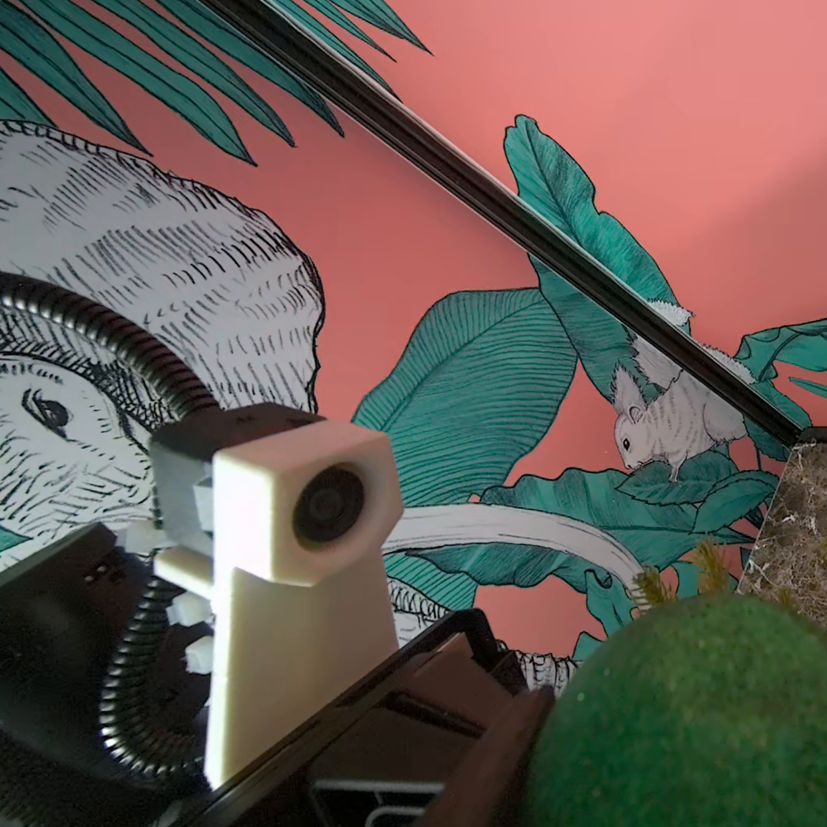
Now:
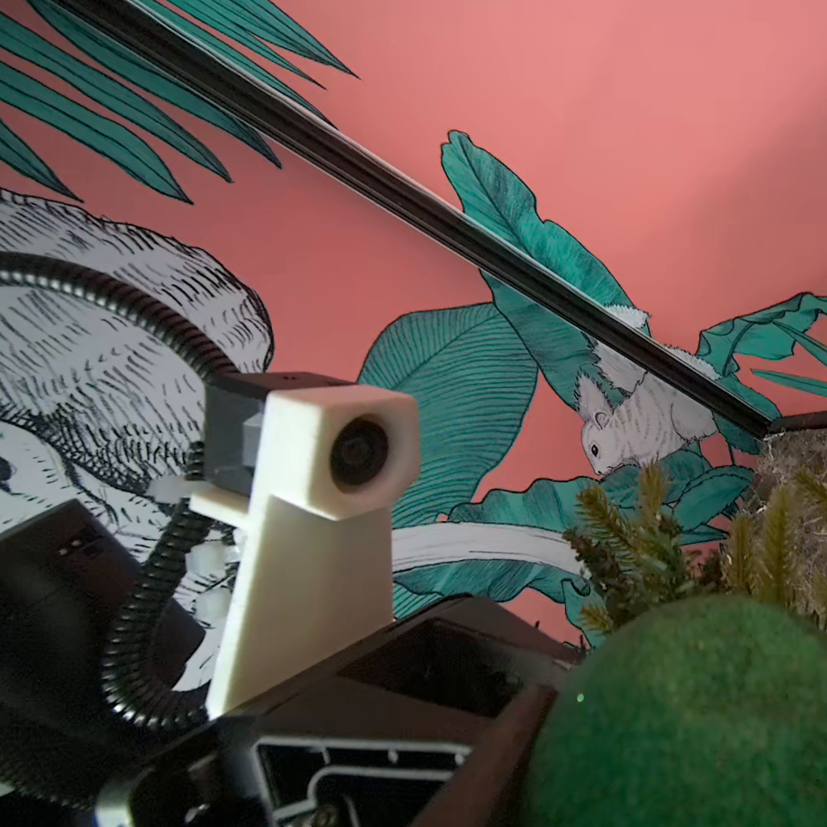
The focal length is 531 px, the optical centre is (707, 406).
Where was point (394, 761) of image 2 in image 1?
moved
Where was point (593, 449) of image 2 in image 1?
[624, 443]
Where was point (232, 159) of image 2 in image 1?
[297, 124]
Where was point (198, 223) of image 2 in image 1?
[260, 185]
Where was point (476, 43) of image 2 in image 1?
[559, 32]
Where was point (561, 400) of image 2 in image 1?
[597, 391]
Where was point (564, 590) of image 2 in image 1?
[587, 581]
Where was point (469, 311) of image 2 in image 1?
[515, 294]
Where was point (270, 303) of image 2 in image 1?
[323, 270]
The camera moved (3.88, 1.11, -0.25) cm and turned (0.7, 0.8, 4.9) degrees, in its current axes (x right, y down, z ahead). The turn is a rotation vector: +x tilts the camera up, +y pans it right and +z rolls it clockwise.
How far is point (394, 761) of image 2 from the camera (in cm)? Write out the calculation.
In image 1: it moved, so can't triangulate
Depth ≈ 11.6 cm
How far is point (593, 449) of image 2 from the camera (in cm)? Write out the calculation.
In image 1: (624, 443)
Lens distortion: small
With the camera's turn undone = (624, 443) rotated by (-0.7, -0.8, -4.9) degrees = (620, 457)
Shift in x = 620 − 593 = 27 px
Pixels from centre = 620 − 707 = -87 px
Depth = (focal length × move right − pixels from centre × move ahead) ÷ shift = (531 × 3.88 − (-87) × (-0.25)) ÷ 27 = (2060.28 − 21.75) ÷ 27 = 2038.53 ÷ 27 = 75.5 cm
